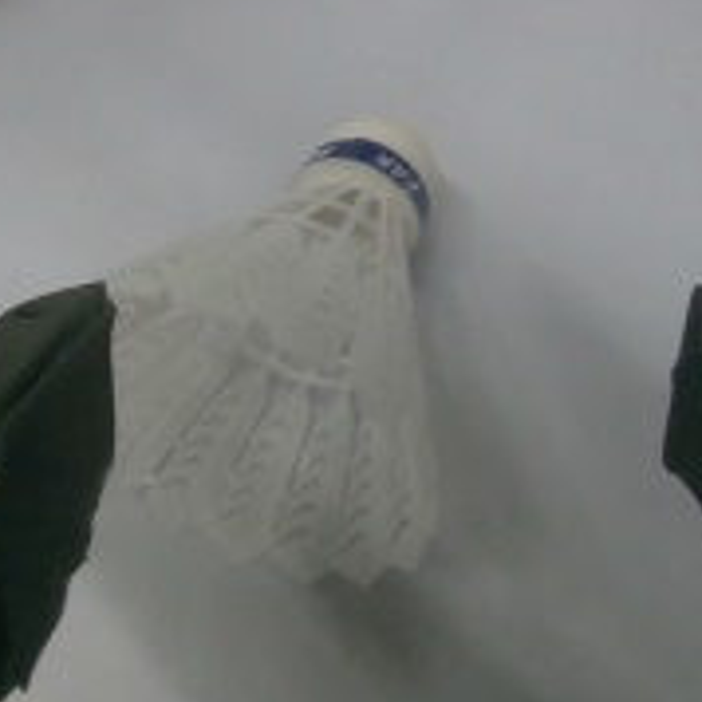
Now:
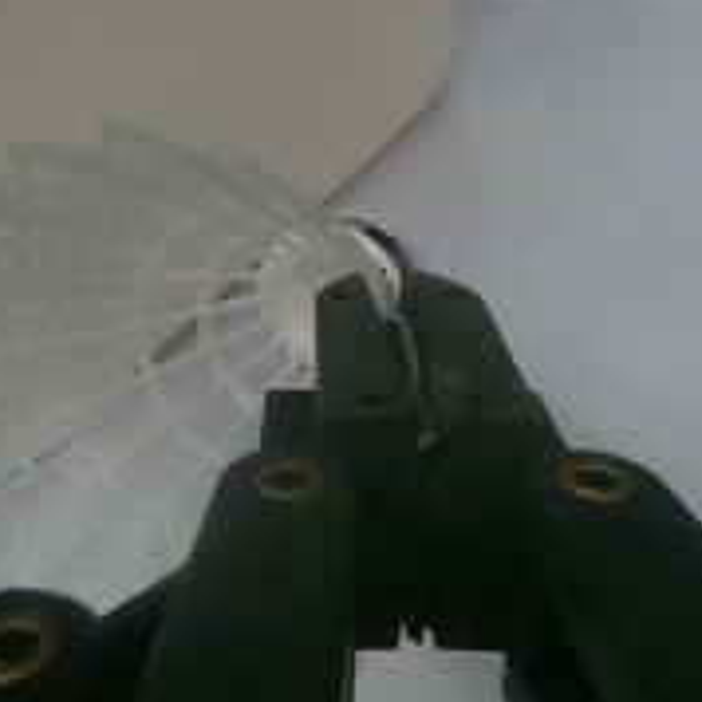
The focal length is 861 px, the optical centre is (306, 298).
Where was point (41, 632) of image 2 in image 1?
on the gripper
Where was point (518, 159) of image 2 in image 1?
out of view
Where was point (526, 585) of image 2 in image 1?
on the gripper
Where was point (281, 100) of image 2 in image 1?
out of view
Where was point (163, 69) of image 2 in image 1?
out of view
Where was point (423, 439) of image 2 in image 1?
on the gripper
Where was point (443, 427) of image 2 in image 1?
on the gripper
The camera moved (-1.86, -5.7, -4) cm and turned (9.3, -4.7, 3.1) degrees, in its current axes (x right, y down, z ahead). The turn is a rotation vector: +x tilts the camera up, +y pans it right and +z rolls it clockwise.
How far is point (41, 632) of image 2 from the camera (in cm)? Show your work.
In image 1: it moves with the camera, so can't triangulate
Depth by eye ≈ 6.0 cm
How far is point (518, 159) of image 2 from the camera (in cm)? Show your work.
In image 1: out of view, so can't triangulate
Depth by eye ≈ 29.4 cm
